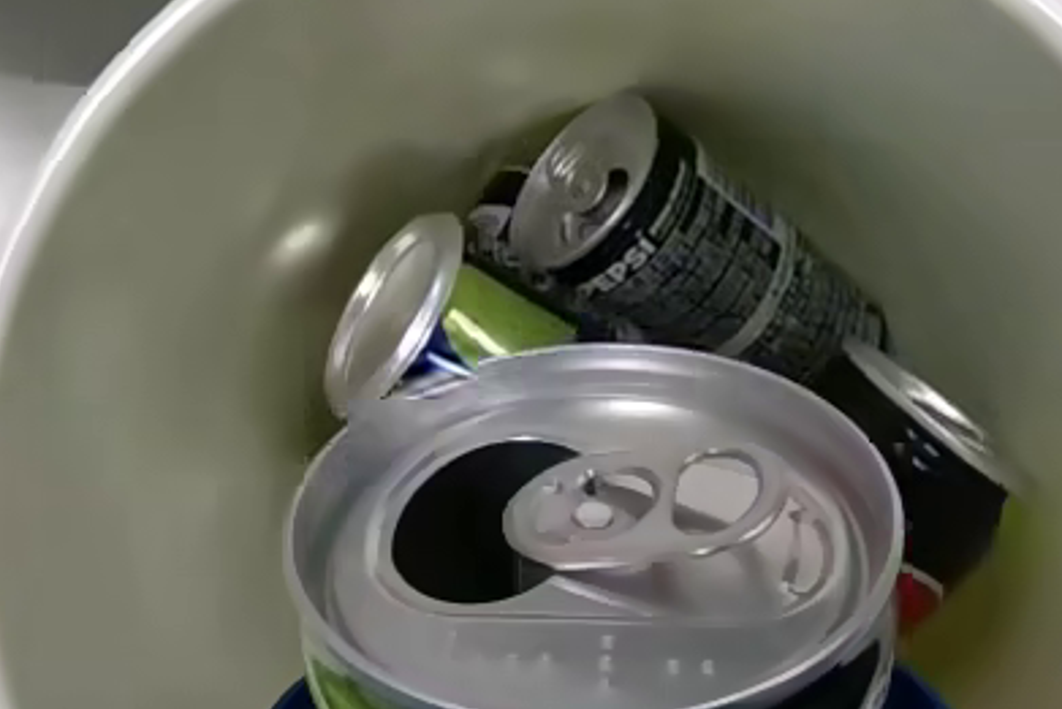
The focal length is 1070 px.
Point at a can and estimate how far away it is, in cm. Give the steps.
Pixel: (620, 207)
Opposite edges: (641, 331), (755, 199)
Apparent size = sqrt((755 - 641)**2 + (331 - 199)**2) = 174 px
True size ~ 4.2 cm
Distance from the camera = focal length * true size / apparent size = 1070 * 4.2 / 174 = 25.8 cm
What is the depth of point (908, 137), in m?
0.223
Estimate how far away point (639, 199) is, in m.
0.250
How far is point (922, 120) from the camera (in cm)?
21.4
